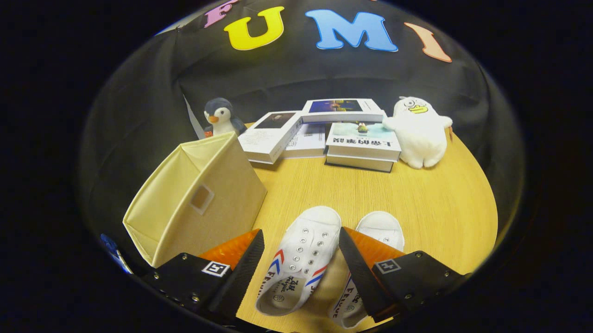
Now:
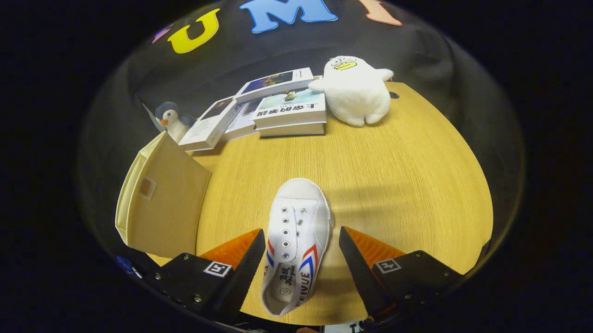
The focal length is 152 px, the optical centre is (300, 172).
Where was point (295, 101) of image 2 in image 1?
[370, 135]
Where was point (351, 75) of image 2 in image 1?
[423, 119]
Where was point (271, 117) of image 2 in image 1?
[349, 147]
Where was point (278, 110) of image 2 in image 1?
[355, 141]
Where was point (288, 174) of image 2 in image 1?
[359, 206]
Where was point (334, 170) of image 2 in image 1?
[400, 207]
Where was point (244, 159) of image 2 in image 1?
[309, 183]
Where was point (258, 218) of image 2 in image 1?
hidden
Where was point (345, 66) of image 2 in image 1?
[419, 110]
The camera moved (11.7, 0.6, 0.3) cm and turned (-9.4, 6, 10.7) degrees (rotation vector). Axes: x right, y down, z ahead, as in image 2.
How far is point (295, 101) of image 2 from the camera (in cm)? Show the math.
Match in image 1: (370, 135)
Lens distortion: too large to triangulate
Depth by eye ~ 31.3 cm
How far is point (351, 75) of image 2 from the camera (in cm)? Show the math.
Match in image 1: (423, 119)
Lens distortion: too large to triangulate
Depth by eye ~ 23.7 cm
